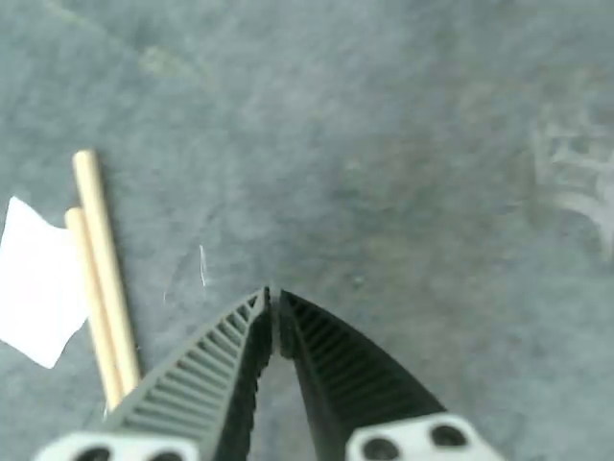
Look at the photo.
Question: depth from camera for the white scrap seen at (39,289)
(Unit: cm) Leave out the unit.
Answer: 13.6

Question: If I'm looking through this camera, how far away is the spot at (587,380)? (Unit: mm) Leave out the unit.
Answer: 170

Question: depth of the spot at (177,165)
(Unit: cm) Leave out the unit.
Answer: 13.5

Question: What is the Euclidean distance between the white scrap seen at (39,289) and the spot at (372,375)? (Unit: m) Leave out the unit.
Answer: 0.106

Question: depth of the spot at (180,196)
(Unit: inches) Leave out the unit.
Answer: 5.4

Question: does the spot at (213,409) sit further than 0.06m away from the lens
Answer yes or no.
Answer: yes

